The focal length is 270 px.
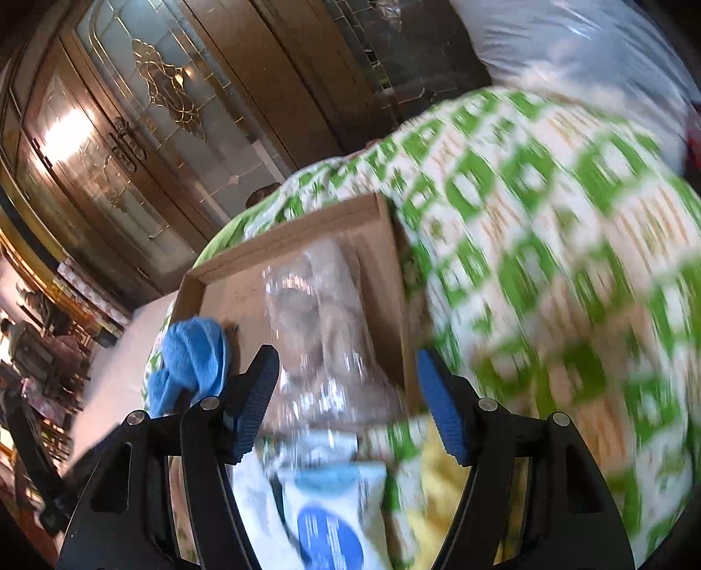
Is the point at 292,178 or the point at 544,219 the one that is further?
the point at 292,178

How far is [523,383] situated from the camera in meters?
0.12

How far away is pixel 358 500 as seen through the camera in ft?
0.43

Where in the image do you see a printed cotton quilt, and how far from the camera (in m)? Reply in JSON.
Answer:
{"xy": [548, 246], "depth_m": 0.121}

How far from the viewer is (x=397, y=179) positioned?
234 millimetres

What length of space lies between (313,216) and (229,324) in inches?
6.25

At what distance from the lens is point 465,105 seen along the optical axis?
0.519 feet

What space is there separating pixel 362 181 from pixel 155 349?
370 mm

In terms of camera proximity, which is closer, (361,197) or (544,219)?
(544,219)

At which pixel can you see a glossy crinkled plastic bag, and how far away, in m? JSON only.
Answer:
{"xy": [324, 316], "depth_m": 0.200}

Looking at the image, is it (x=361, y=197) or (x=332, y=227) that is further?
(x=332, y=227)

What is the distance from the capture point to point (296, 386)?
187 mm

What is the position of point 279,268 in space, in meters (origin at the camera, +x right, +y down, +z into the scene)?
(-0.068, -0.019, 0.270)

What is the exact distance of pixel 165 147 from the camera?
2.890 ft

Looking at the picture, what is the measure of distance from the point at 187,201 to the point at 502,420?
4.624 feet

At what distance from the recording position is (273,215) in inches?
12.20

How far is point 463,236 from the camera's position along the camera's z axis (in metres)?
0.17

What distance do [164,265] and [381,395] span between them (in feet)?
6.03

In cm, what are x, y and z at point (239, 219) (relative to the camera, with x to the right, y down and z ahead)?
(-13.9, -8.9, 32.7)
